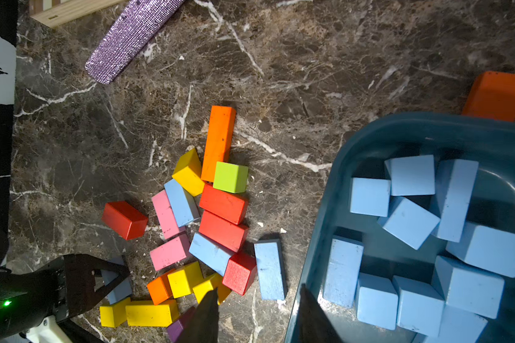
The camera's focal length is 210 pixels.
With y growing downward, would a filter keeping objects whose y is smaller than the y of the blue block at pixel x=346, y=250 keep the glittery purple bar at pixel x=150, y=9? yes
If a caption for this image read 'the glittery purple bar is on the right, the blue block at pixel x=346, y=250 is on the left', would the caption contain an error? yes
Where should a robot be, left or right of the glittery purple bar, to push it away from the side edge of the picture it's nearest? left
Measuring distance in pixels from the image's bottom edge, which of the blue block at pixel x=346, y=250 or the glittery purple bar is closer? the blue block
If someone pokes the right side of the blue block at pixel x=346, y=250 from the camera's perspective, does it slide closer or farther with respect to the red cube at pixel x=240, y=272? closer
